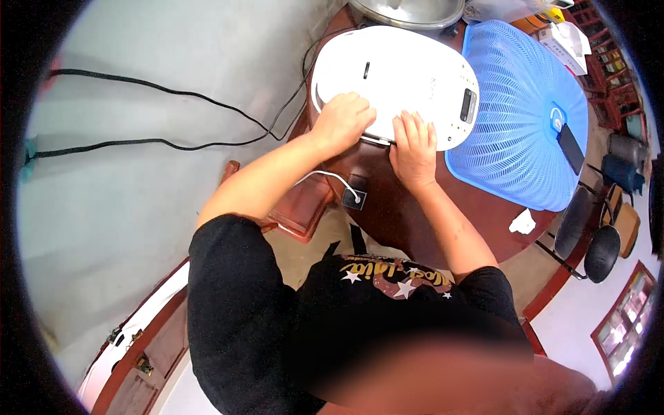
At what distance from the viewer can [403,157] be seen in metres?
0.366

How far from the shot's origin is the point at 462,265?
0.319 meters

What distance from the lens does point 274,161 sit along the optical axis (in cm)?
30.0

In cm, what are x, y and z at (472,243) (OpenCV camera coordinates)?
(23.2, 6.3, 32.5)

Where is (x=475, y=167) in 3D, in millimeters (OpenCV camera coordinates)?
(338, -104, 459)

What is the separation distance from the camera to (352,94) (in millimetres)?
307

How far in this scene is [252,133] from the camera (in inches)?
23.91

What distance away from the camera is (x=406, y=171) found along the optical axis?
14.92 inches

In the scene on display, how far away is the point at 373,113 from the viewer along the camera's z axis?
306mm

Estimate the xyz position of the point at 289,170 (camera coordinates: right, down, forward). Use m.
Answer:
(-0.080, -0.056, 0.312)

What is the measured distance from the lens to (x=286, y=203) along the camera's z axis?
95.2 centimetres

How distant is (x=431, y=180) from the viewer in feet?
1.249

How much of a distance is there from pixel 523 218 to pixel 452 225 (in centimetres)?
50.5

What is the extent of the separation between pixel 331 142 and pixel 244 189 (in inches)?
5.80
